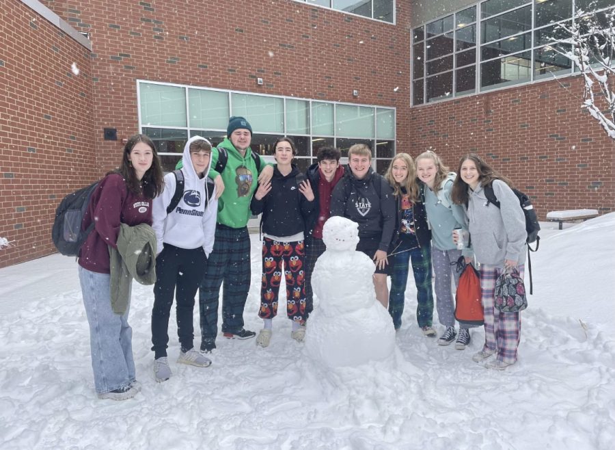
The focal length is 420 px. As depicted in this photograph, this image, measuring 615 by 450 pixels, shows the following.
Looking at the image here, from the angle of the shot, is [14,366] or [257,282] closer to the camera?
[14,366]

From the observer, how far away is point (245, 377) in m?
3.51

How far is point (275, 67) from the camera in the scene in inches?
462

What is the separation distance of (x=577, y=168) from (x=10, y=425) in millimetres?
12181

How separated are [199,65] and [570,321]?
9861 millimetres

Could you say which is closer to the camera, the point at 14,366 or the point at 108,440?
the point at 108,440

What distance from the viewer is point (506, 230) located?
11.1 feet

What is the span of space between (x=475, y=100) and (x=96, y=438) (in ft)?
42.4

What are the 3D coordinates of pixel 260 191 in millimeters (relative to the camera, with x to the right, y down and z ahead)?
(-460, -327, 4043)

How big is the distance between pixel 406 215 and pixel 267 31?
923 cm

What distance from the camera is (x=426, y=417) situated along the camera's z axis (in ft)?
9.12

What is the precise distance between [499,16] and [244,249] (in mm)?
11958

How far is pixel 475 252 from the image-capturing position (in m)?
3.66

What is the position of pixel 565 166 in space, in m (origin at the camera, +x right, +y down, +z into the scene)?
(6.71, -1.52, 10.87)

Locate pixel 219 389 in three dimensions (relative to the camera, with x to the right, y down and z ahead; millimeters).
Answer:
(-695, 1301, 3307)

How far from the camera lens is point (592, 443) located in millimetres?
2486

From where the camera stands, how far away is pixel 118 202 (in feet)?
9.67

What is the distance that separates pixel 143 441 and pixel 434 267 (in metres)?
2.95

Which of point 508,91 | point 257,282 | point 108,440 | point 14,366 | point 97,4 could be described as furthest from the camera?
point 508,91

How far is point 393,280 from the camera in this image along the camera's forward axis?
433cm

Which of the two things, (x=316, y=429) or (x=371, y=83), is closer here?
(x=316, y=429)

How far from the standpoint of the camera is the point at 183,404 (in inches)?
120

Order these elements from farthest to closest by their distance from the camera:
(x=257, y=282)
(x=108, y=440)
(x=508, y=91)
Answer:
(x=508, y=91) > (x=257, y=282) > (x=108, y=440)
